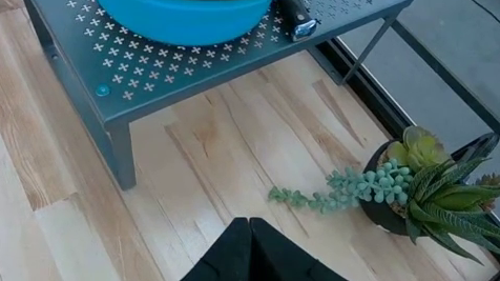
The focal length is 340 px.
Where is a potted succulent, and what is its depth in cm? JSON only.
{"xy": [413, 194], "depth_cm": 30.3}
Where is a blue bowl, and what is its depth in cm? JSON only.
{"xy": [175, 20], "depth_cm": 21.5}
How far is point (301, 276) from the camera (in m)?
0.07
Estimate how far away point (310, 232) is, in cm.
35.8
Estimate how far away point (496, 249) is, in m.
0.29
